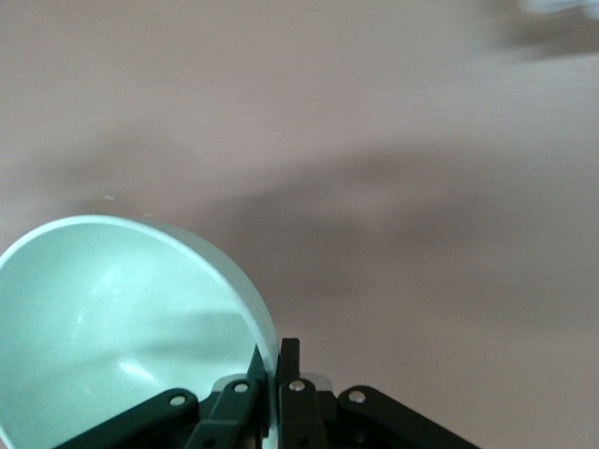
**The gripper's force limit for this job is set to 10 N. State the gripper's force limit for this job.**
The gripper's force limit is 10 N.

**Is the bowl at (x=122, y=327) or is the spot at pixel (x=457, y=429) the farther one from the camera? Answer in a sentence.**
Looking at the bowl at (x=122, y=327) and the spot at pixel (x=457, y=429), the one further back is the spot at pixel (x=457, y=429).

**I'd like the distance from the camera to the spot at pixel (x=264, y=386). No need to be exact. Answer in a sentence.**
Along the camera's viewing axis, the spot at pixel (x=264, y=386) is 5 inches out.

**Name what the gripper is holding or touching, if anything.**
The rim of a pale green bowl or cup

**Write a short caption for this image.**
Gripper holding a mint-green bowl

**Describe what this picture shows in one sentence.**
A black robotic gripper grips the rim of a pale mint-green bowl or cup above a blurry, plain beige-grey surface.

